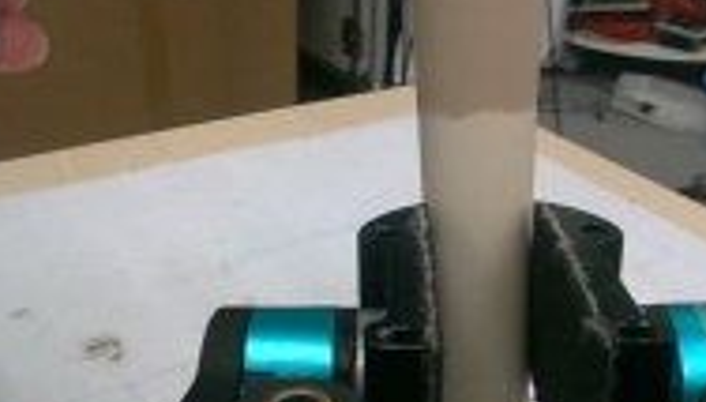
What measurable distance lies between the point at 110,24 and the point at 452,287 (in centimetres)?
184.4

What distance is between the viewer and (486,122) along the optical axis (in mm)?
90

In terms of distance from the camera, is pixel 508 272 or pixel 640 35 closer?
pixel 508 272

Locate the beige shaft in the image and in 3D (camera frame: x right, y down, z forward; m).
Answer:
(475,80), at (0.013, -0.013, 0.089)

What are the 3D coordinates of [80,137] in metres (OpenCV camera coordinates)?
(-0.609, -0.141, 1.882)

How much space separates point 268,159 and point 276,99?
1.529 meters

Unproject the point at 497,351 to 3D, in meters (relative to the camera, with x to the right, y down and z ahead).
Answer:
(0.017, 0.018, 0.096)

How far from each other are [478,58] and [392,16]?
1.396 m

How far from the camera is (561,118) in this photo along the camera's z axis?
8.166 ft

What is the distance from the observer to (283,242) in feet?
1.527

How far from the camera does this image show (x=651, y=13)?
2.840m

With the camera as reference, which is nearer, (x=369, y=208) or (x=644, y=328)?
(x=644, y=328)

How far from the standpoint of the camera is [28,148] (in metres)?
1.842

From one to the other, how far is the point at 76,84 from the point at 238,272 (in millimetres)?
1529

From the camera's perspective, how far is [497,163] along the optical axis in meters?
0.090

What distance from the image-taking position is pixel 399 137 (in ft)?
2.006

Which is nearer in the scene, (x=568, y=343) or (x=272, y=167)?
(x=568, y=343)

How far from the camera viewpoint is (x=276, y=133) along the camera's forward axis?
2.174ft
